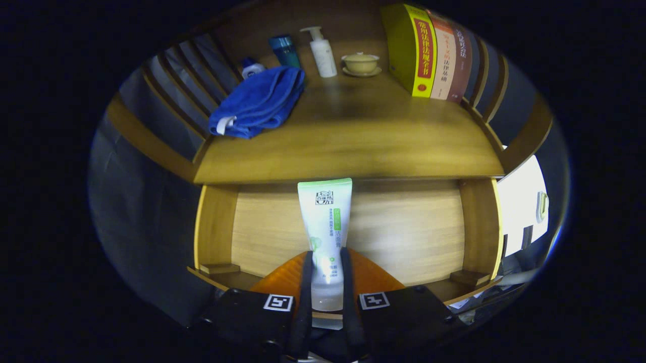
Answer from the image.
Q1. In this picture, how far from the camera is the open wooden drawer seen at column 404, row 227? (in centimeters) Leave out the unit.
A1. 24

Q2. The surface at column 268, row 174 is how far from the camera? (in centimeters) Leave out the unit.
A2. 22

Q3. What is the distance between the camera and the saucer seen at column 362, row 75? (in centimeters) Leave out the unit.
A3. 28

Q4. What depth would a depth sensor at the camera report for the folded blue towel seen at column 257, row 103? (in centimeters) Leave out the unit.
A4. 22

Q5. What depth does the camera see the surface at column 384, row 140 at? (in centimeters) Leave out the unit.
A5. 21

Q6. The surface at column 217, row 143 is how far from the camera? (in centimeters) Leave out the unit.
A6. 28

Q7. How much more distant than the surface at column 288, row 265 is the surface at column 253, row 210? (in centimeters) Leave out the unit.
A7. 21

